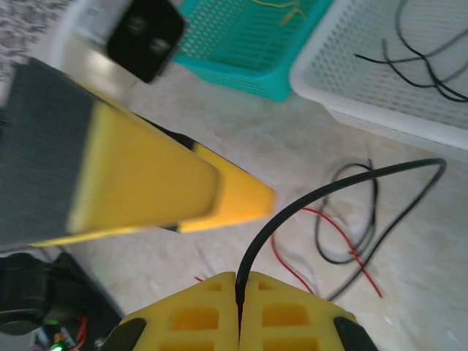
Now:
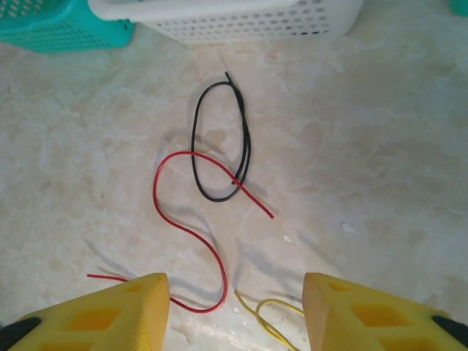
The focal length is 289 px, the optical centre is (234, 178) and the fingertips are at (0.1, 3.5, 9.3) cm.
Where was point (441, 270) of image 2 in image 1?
out of view
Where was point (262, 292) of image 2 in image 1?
out of view
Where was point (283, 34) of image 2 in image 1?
[427, 147]
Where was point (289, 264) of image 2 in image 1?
[383, 342]
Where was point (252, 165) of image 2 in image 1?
[372, 245]
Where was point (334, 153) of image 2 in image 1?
[454, 265]
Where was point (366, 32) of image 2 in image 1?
out of view
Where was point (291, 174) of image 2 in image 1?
[407, 266]
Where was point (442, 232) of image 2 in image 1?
out of view
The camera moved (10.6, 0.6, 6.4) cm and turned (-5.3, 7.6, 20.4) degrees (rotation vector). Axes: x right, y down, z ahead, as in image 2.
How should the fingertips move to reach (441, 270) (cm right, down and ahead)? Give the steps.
Match in image 1: out of view, so can't triangulate
Estimated depth ≈ 20.9 cm
Right of the camera ≈ 15.2 cm
Down from the camera ≈ 6.7 cm
Offset = (right, down, depth) − fingertips = (15.2, 6.7, 20.9) − (0.1, 3.5, 9.3) = (15.1, 3.2, 11.6) cm
Between the fingers? no
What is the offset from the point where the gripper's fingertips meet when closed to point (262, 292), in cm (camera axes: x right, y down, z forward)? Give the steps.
Match in image 1: out of view, so can't triangulate
Estimated depth ≈ 25.6 cm
Right of the camera = (x − centre x) × depth ÷ focal length = (262 − 234) × 25.6 ÷ 289 = 2.5 cm
Down from the camera = (y − centre y) × depth ÷ focal length = (292 − 178) × 25.6 ÷ 289 = 10.1 cm
Offset = (right, down, depth) − fingertips = (2.5, 10.1, 25.6) − (0.1, 3.5, 9.3) = (2.4, 6.6, 16.3) cm
Between the fingers? no
